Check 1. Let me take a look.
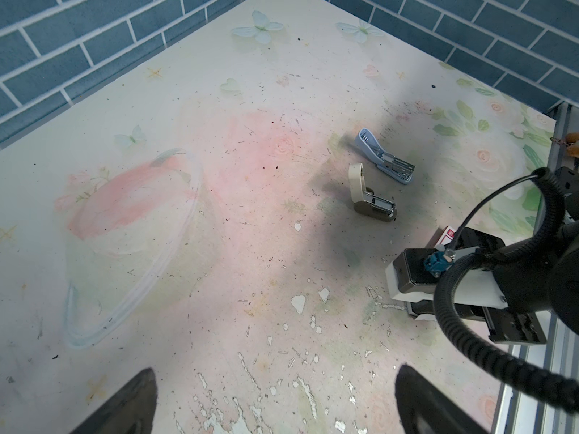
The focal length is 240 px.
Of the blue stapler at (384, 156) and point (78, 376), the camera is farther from the blue stapler at (384, 156).
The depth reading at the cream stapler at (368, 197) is 0.360 m.
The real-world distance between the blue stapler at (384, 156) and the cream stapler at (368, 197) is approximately 0.091 m.
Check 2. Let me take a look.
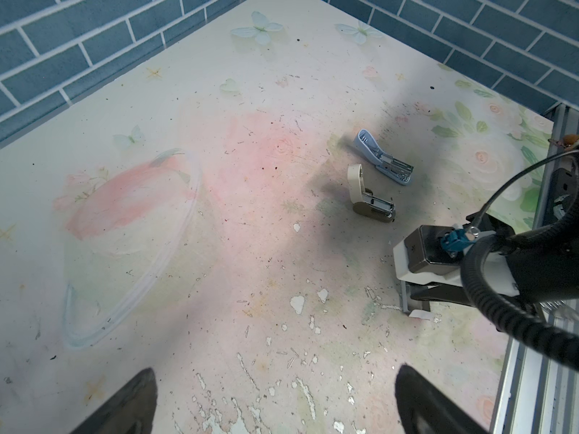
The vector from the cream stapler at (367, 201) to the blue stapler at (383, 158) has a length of 0.095 m.
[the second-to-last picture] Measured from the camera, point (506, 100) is 0.567 m away.
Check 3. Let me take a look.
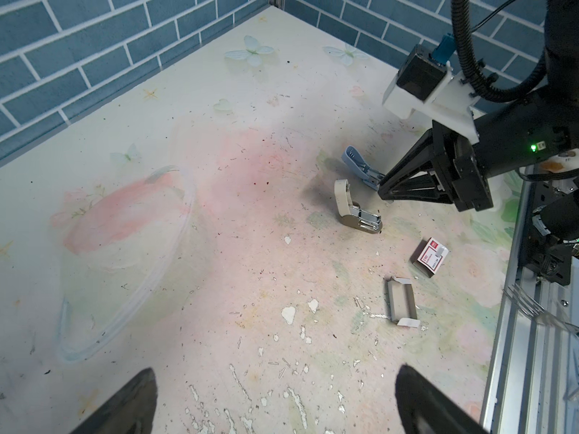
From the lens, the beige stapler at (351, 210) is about 0.369 m away.
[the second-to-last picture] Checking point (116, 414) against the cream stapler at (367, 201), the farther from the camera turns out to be the cream stapler at (367, 201).
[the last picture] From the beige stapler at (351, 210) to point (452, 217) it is 0.200 m.
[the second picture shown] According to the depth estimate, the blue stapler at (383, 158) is 0.409 m from the camera.
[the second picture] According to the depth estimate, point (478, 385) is 0.293 m from the camera.
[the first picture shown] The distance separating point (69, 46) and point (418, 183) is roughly 0.587 m.
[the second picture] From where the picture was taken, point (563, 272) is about 0.184 m away.
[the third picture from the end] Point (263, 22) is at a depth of 0.567 m.
